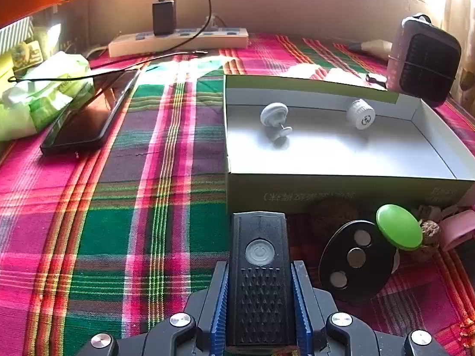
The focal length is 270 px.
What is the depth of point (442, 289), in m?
0.143
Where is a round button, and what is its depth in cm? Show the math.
Pixel: (258, 251)
Endpoints: (245, 252), (274, 252)
Size in the image = 274 - 245 = 29 px
Actual size ~ 1.3 cm
Distance from the camera = focal length * actual size / size in the image = 270 * 1.3 / 29 = 12.1 cm
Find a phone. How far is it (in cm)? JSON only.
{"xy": [81, 127], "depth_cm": 20.8}
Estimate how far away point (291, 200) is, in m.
0.159
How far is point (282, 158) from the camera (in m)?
0.209
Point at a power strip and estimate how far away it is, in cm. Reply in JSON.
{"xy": [220, 38], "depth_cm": 38.7}
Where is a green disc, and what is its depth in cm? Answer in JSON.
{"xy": [399, 226], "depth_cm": 13.7}
